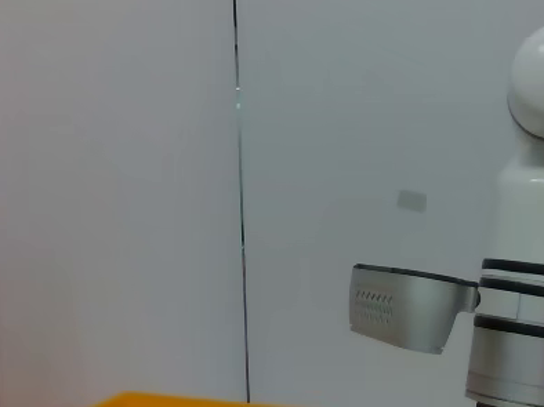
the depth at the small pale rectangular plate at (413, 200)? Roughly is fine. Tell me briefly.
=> 91 centimeters or so.
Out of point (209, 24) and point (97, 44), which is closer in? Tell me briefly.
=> Point (97, 44), I think.
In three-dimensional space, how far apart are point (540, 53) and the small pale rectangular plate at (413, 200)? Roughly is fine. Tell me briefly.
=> Roughly 44 centimeters.
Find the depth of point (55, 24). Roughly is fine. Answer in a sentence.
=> It's about 69 centimeters away.
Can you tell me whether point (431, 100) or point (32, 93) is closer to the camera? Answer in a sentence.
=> Point (32, 93) is in front.
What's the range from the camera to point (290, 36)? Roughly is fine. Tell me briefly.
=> 96 centimeters from the camera.
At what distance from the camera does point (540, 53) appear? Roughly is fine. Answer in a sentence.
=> Point (540, 53) sits about 49 centimeters away.
